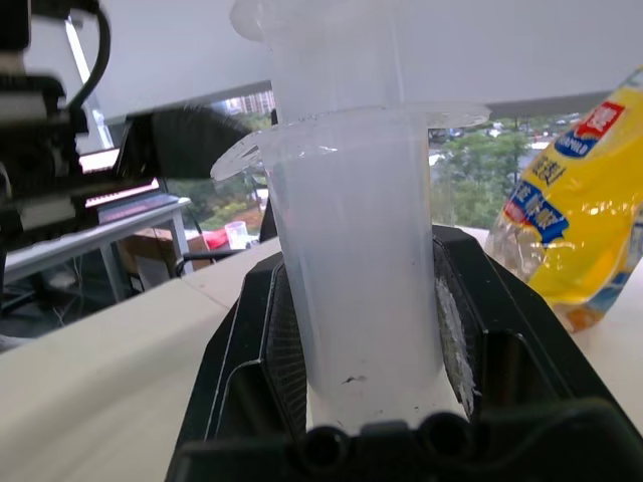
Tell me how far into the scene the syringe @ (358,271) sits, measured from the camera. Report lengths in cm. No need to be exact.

8

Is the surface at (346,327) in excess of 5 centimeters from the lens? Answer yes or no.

Yes

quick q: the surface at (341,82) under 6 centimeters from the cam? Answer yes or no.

No

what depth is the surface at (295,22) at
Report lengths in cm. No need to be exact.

8

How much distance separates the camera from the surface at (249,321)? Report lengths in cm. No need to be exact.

7

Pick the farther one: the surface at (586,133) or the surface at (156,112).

surface at (586,133)

